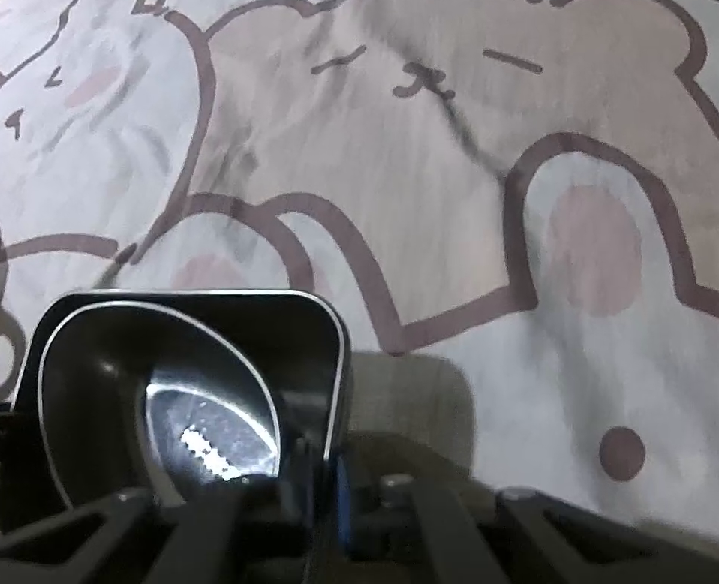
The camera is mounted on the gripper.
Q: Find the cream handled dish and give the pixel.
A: I don't see any cream handled dish in this image.
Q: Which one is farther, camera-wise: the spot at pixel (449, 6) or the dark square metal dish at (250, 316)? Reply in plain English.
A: Probably the spot at pixel (449, 6).
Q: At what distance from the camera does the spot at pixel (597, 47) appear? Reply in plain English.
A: 279 mm.
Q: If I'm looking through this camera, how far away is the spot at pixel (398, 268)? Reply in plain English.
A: Approximately 245 mm.
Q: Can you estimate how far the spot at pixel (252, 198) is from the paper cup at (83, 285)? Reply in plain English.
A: I can't see the paper cup here.
